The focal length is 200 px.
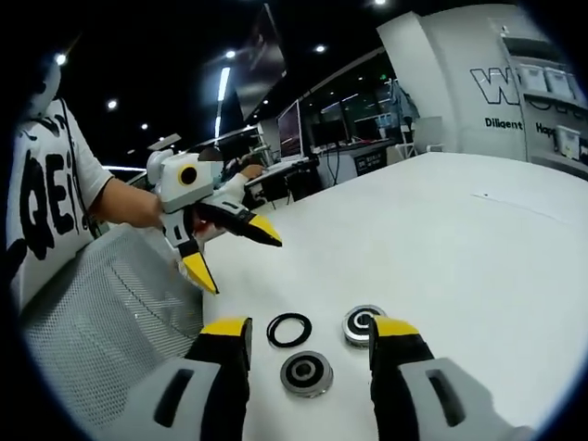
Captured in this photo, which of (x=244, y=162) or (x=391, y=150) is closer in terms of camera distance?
(x=391, y=150)

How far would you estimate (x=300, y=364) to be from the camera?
127 mm

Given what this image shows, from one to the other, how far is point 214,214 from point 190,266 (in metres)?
0.094

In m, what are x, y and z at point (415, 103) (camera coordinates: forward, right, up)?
(1.643, 1.386, 1.383)

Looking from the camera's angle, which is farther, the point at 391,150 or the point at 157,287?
the point at 391,150

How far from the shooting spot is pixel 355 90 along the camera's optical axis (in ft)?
10.114

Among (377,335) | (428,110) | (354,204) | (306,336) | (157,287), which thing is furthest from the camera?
(428,110)

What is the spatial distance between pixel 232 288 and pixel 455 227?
380 mm

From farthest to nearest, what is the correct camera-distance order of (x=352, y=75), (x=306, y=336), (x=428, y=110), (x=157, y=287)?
(x=352, y=75) → (x=428, y=110) → (x=157, y=287) → (x=306, y=336)

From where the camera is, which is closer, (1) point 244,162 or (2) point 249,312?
(2) point 249,312

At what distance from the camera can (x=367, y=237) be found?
0.309m

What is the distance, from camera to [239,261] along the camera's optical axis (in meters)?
0.370

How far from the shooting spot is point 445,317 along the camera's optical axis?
12.7 centimetres

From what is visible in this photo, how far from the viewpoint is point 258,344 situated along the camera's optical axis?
17.7 centimetres

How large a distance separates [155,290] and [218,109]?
4.233 metres

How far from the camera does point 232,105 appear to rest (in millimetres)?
3581

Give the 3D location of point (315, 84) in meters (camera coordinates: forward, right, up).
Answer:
(3.574, 0.441, 3.022)

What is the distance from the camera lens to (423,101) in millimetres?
1547

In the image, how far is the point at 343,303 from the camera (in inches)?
7.83

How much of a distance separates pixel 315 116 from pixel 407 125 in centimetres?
274.3

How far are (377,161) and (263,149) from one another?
241.7 cm

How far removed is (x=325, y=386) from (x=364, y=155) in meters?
2.181

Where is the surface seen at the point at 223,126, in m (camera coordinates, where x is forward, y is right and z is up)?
(4.301, -1.800, 2.366)
